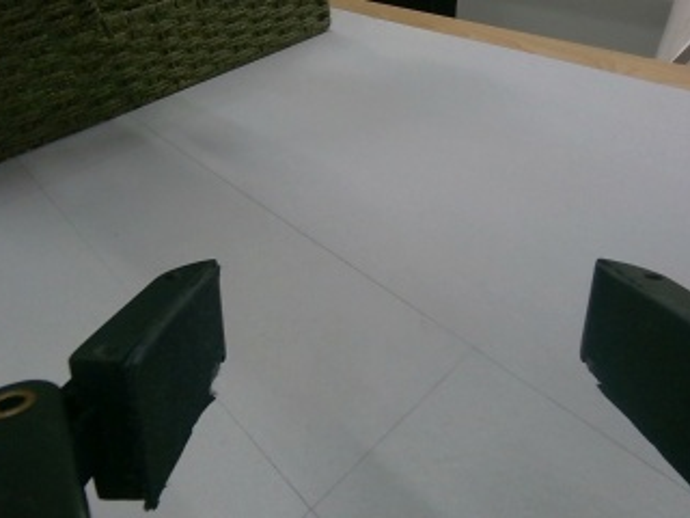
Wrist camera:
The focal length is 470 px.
The range from the camera to the spot at pixel (352, 333) is 21.9 cm.
The range from the camera to the spot at pixel (78, 303) is 25.2 cm.
The range from the camera to the spot at pixel (171, 132) is 37.8 cm.
The range from the camera to the spot at pixel (438, 305) is 22.5 cm.
The range from the camera to the spot at pixel (318, 171) is 31.7 cm.
The range from the camera to the spot at pixel (251, 29) is 45.5 cm.
The distance of the spot at pixel (171, 132) from the spot at pixel (318, 171) is about 14.2 cm.
Along the camera's viewing axis, the spot at pixel (83, 229) is 29.8 cm out.
